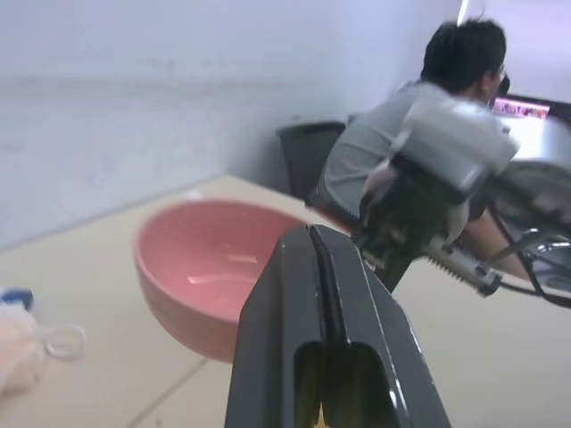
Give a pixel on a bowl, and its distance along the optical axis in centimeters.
(201, 267), 23.4 centimetres
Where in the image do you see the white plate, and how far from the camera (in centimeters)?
no white plate in view
